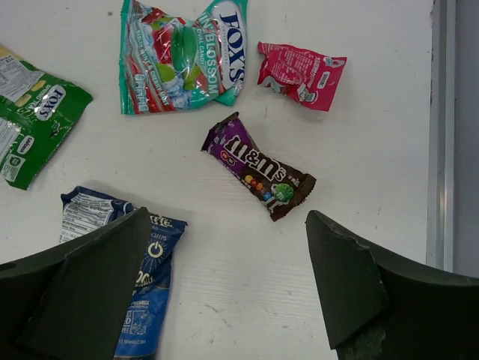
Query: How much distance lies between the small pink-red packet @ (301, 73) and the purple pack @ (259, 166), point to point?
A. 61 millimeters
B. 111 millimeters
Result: B
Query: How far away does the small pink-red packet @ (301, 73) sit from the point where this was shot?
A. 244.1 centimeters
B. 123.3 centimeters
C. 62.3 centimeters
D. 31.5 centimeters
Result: D
